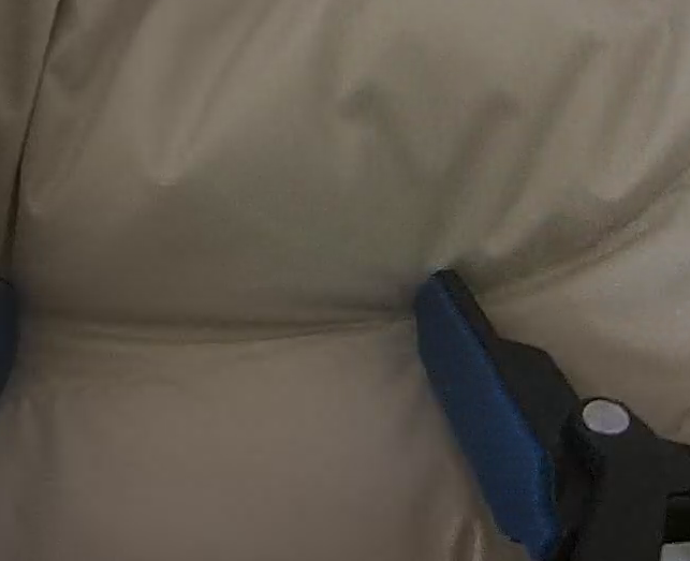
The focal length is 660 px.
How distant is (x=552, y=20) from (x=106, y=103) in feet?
0.255

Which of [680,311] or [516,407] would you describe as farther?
[680,311]

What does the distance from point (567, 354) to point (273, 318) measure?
51 mm

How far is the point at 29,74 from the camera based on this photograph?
0.290 feet

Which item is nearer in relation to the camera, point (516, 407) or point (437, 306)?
point (516, 407)

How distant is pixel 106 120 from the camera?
0.094 metres

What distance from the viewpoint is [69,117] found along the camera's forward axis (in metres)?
0.093

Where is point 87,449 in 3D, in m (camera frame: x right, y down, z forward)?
(-0.040, 0.030, 0.100)

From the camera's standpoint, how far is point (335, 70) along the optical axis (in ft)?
0.323

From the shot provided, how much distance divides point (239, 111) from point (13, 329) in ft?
0.170

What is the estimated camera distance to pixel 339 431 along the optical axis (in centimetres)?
10.7

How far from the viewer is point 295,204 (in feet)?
0.335

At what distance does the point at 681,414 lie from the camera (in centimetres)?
10.6

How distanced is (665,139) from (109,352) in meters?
0.106

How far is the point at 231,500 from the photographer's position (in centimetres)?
10.1

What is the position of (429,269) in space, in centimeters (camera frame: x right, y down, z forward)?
(1.5, -0.2, 11.3)

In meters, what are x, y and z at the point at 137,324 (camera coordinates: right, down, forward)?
(-0.035, 0.008, 0.109)

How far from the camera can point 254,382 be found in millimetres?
109
